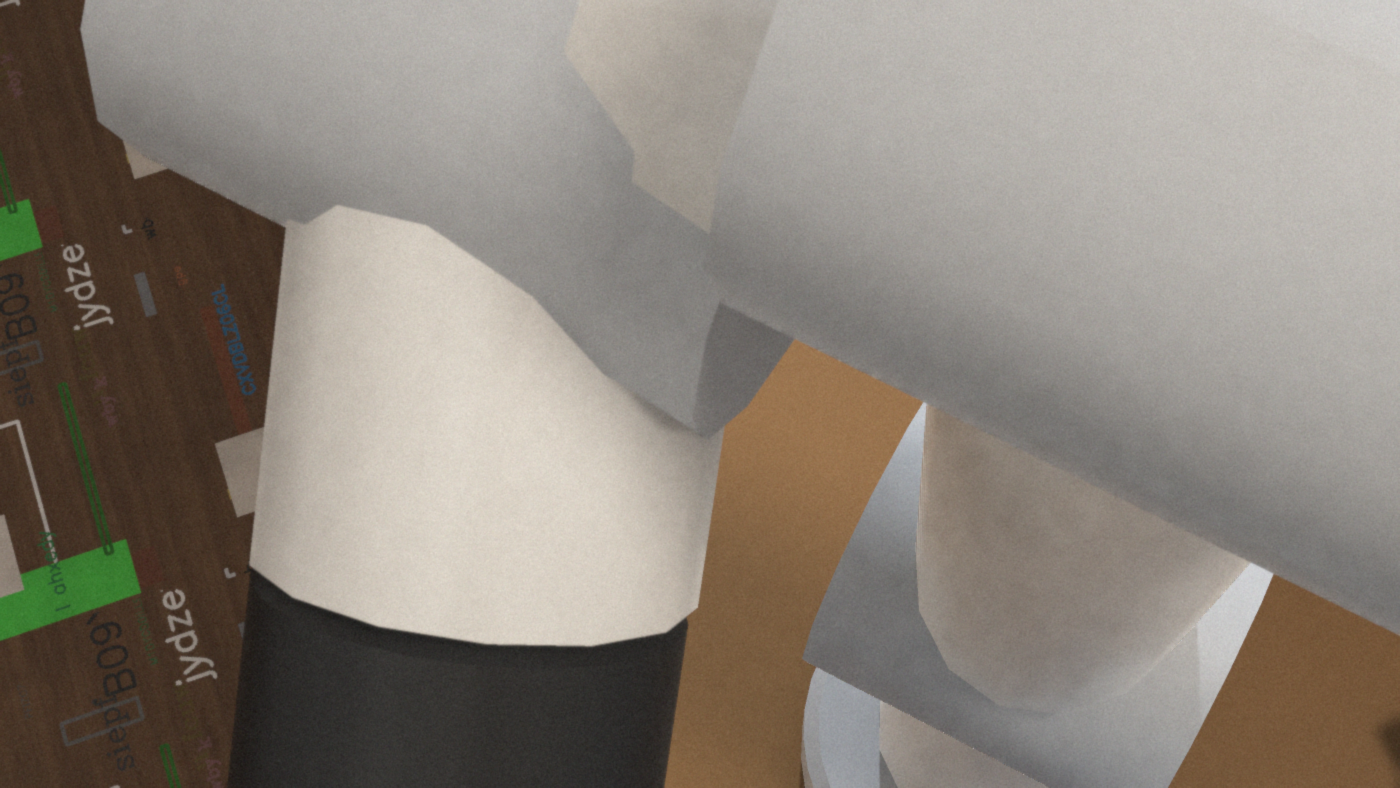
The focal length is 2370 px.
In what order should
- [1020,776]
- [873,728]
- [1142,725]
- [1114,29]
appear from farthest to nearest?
[873,728] > [1020,776] > [1142,725] > [1114,29]

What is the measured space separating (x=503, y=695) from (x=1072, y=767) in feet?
0.799

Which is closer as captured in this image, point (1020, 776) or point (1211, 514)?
point (1211, 514)

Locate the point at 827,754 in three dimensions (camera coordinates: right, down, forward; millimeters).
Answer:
(35, 98, 644)

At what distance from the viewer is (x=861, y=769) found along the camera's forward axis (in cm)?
64.3

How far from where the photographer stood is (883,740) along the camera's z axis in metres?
0.631

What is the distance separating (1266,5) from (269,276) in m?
1.354

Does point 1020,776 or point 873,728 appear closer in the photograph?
point 1020,776

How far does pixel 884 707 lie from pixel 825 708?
0.027 metres

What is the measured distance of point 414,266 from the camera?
0.868 feet

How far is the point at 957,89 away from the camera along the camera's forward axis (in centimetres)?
20.5

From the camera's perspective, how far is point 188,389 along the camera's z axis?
148.7cm

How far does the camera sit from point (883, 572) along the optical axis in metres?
0.489

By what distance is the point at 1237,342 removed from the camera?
0.205 m

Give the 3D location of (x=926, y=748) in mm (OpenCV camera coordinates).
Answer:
(55, 86, 578)

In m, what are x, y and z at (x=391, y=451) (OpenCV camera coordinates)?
(-0.035, 0.007, 0.269)

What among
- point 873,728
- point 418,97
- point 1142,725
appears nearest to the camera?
point 418,97

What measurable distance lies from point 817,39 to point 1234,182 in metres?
0.038

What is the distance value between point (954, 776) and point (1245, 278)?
0.392 meters

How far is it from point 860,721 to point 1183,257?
45.5 centimetres

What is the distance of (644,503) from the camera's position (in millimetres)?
277

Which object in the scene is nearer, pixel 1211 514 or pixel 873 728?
pixel 1211 514

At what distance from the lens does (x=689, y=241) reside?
0.249 meters
